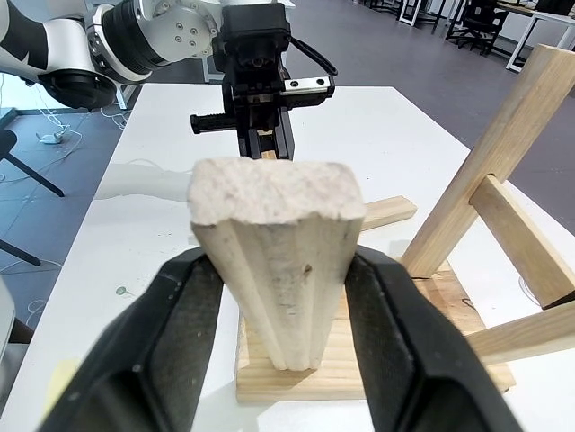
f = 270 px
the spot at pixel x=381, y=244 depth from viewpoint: 34.6 cm
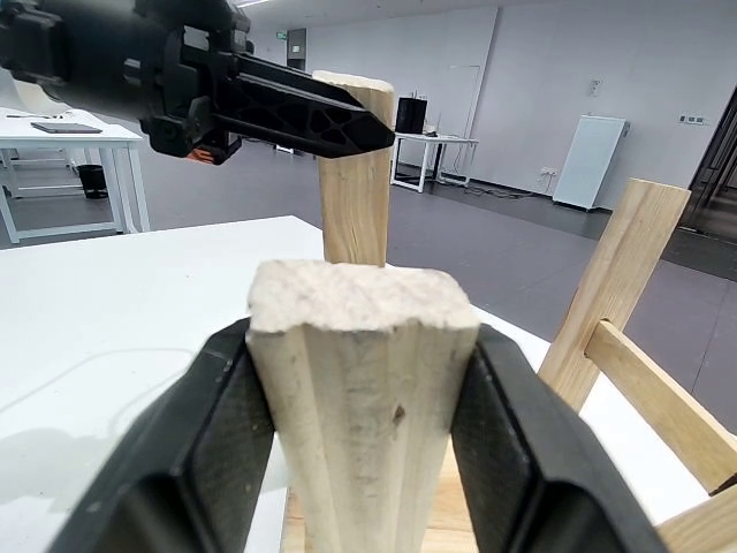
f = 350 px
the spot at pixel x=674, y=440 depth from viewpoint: 17.2 cm
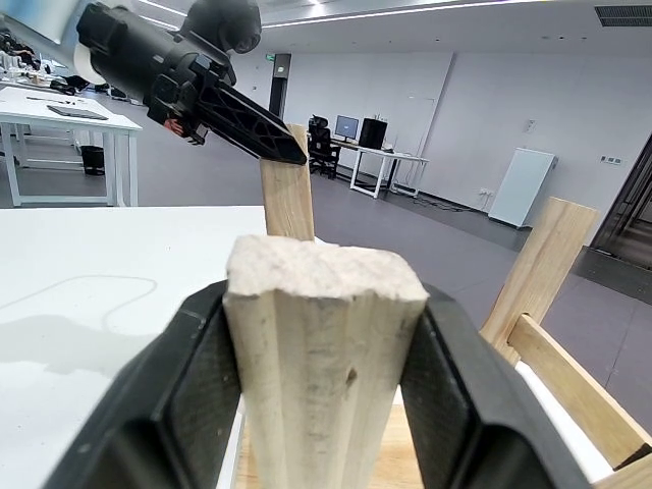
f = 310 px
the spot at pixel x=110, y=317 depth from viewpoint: 35.2 cm
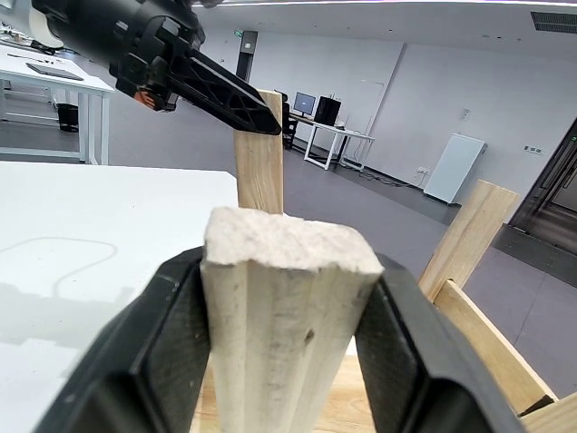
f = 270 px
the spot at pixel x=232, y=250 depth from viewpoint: 6.6 cm
